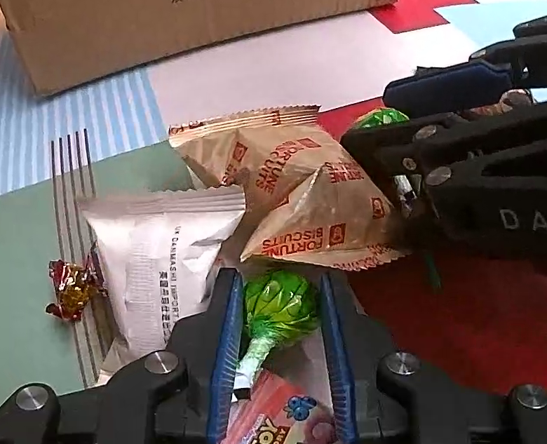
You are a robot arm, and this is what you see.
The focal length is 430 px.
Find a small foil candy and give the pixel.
(72, 287)
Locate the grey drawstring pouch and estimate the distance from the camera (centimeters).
Not found
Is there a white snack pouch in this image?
Yes
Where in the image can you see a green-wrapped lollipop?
(279, 302)
